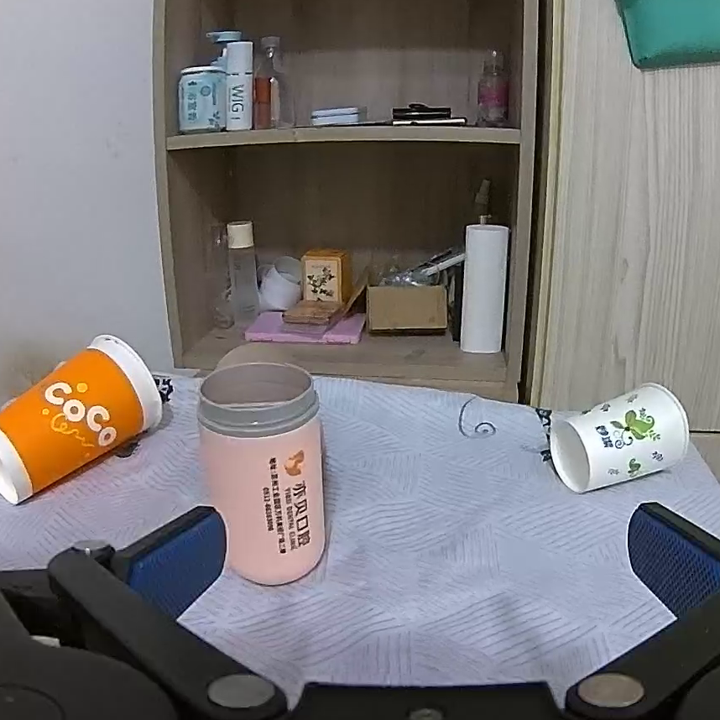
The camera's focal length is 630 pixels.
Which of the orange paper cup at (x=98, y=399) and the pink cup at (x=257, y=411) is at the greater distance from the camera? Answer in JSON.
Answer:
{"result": "orange paper cup"}
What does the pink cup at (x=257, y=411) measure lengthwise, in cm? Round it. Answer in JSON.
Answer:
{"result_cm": 12}
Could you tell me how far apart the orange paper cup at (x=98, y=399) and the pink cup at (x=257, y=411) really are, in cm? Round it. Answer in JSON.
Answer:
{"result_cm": 20}
